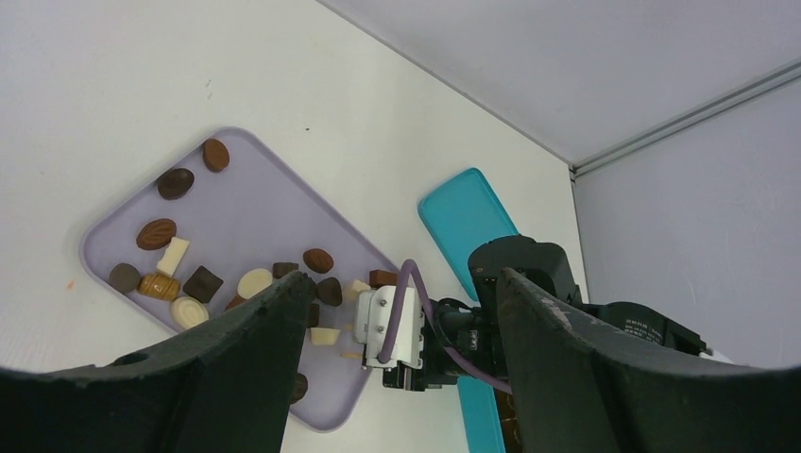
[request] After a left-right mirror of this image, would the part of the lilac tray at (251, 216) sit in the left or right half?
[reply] right
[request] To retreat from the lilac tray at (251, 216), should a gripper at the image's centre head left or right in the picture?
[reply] right
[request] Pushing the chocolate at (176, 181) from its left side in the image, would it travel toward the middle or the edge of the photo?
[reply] the middle
